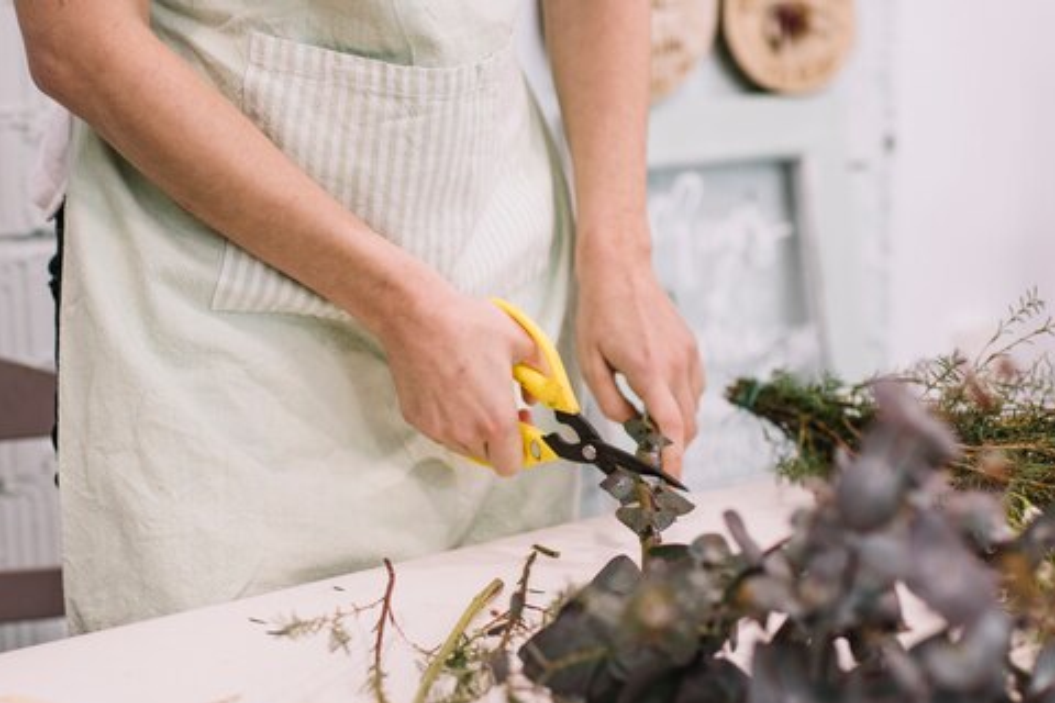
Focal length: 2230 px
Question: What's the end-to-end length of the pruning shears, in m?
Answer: 0.17

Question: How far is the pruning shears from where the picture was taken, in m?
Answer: 1.45

